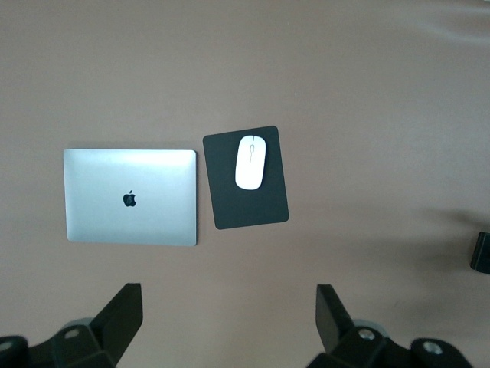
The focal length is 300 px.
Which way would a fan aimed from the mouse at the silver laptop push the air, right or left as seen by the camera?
left
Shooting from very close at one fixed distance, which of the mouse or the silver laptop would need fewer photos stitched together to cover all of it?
the mouse
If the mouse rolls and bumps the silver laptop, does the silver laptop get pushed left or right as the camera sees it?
left
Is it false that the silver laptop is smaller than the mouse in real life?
yes
